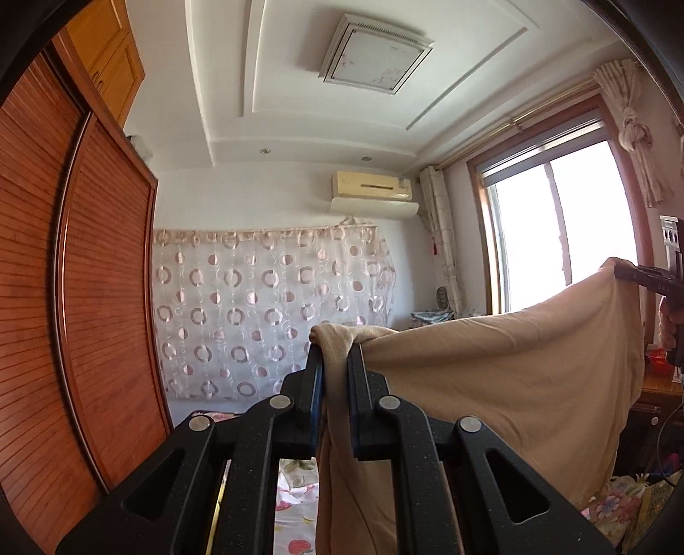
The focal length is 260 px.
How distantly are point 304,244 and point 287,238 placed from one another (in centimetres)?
15.9

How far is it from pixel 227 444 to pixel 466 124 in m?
2.365

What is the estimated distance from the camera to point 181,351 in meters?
1.859

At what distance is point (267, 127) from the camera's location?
1.775m

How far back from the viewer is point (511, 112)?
52.41 inches

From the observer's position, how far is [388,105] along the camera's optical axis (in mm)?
1620

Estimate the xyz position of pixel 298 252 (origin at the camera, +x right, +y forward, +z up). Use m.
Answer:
(-0.306, 2.195, 0.295)

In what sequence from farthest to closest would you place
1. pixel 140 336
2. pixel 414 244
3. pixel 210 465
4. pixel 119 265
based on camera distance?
pixel 414 244 → pixel 140 336 → pixel 119 265 → pixel 210 465

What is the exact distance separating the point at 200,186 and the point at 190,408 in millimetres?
1917

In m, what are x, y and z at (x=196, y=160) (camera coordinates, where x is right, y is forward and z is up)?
(-1.208, 1.882, 1.107)

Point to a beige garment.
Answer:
[505,376]

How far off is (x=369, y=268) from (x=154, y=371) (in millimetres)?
1898

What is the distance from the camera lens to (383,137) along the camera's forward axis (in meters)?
2.027

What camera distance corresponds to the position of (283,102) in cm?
153.5

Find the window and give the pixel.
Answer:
[556, 239]

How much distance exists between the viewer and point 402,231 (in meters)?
2.528

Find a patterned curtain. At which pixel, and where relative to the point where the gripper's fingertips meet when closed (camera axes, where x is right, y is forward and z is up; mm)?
[265, 312], offset (-560, 1966, -166)

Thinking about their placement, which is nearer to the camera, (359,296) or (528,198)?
(528,198)

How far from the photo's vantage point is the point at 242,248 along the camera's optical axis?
2.055 m

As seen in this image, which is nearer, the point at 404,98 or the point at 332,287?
the point at 404,98
